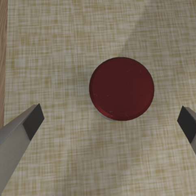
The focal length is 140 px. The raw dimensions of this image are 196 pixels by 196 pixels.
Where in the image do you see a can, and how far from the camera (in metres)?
(121, 89), 0.148 metres

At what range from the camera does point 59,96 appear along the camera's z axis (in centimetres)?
26.3

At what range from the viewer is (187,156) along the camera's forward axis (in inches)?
9.22

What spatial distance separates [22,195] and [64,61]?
0.241m

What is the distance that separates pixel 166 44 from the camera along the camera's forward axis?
0.890 ft

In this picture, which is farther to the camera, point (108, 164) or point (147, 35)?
point (147, 35)

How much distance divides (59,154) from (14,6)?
310 millimetres

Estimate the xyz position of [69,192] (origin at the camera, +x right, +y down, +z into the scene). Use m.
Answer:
(-0.047, 0.158, 0.235)

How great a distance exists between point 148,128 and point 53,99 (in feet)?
0.603

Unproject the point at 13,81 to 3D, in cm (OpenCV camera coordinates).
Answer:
(-15.6, -3.1, 27.2)

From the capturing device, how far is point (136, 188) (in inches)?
9.08

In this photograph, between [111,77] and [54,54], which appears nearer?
[111,77]

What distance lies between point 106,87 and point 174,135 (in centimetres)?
17.8

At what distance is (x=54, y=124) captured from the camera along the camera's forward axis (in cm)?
25.5

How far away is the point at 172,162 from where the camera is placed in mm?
234

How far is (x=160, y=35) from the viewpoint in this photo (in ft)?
0.903

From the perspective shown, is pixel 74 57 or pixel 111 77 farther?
pixel 74 57

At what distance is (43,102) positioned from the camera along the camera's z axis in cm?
26.3
